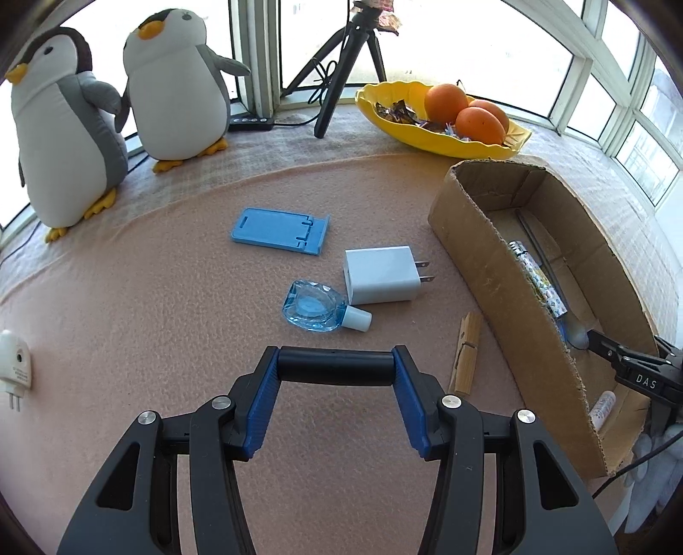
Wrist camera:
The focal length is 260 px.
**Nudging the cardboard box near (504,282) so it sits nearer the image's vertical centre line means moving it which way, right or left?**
left

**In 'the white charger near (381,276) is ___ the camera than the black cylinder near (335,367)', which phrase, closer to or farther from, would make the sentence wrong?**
closer to

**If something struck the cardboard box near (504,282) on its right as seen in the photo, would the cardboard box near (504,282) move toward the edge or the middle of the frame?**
the middle

